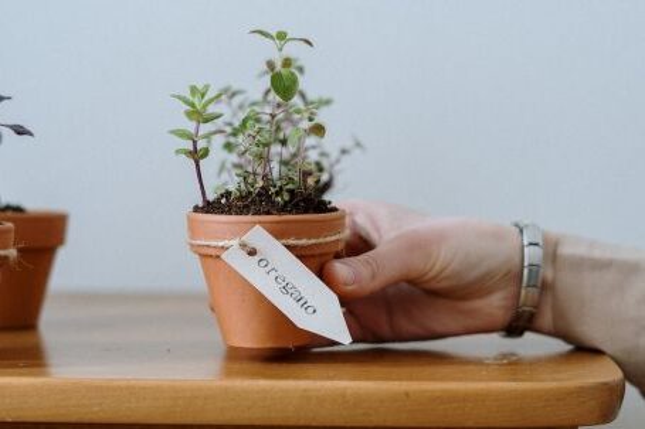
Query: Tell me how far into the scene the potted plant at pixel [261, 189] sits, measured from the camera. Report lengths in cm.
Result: around 87.2 cm
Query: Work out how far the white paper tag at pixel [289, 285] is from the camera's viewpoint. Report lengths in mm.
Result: around 845 mm
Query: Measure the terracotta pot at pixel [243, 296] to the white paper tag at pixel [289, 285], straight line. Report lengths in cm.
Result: around 2.8 cm
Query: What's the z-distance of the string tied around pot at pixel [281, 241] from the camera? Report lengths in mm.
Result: around 847 mm
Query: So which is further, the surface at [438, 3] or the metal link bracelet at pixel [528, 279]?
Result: the surface at [438, 3]
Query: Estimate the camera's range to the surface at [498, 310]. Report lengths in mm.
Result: around 953 mm
